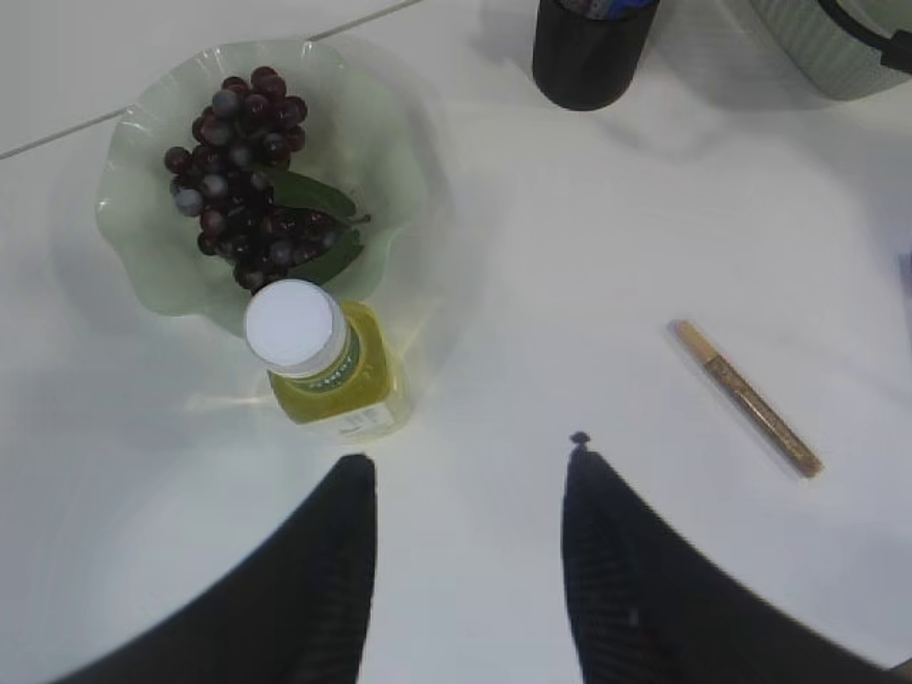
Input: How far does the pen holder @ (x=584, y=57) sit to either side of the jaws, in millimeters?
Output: 84 mm right
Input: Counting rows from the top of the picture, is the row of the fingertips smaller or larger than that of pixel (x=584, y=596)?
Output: smaller
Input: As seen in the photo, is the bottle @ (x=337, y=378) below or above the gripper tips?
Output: above
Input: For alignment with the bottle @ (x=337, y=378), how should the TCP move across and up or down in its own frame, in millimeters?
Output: 60 mm left, 72 mm down
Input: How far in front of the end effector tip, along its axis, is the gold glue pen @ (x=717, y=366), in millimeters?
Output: 337 mm
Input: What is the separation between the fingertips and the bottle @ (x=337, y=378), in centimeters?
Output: 21.7 cm
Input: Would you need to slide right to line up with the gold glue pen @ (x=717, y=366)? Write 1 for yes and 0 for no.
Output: 1
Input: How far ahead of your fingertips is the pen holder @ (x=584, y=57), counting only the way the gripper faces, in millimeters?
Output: 419 mm
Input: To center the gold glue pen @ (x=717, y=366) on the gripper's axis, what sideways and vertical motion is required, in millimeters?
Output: 174 mm right, 131 mm down
